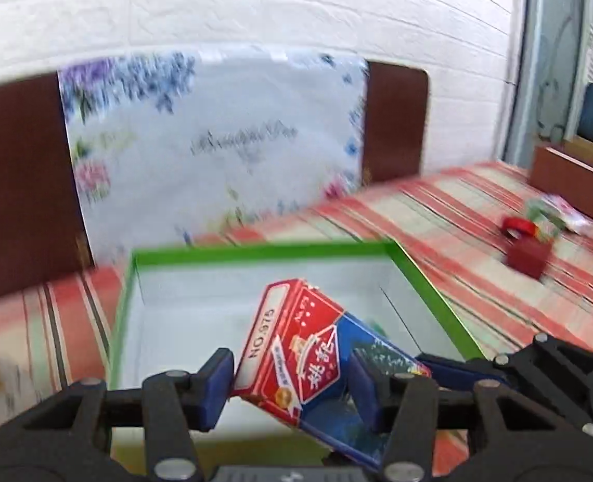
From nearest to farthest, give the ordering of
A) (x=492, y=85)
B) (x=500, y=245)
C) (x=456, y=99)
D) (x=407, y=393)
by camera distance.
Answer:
(x=407, y=393) < (x=500, y=245) < (x=456, y=99) < (x=492, y=85)

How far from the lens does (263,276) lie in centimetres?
40.3

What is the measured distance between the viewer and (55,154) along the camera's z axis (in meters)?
0.369

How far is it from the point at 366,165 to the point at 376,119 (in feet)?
0.291

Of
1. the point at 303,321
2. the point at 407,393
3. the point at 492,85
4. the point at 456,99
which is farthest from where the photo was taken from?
the point at 492,85

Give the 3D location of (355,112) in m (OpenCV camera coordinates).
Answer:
(0.100, -0.221, 0.639)

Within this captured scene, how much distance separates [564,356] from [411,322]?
22.9cm

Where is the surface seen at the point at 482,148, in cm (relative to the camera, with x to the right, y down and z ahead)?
(56.5, -28.7, 106.3)

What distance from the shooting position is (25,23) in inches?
11.76

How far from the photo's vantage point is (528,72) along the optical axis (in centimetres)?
103.6

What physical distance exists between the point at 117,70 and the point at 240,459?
408mm

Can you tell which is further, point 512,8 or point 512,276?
point 512,8

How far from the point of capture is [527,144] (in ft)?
4.002

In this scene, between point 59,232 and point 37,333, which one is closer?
point 37,333

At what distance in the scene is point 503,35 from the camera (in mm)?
919

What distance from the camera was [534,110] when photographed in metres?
1.188

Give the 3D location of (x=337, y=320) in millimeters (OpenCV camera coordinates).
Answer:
(17, 33, 158)

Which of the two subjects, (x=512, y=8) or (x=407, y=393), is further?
(x=512, y=8)

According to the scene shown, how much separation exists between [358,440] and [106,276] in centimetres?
39.4

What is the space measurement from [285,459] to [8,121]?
1.383 ft

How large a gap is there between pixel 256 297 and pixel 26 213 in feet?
0.946

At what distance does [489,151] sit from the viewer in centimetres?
110.7

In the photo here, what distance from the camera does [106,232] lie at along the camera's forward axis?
0.446 metres
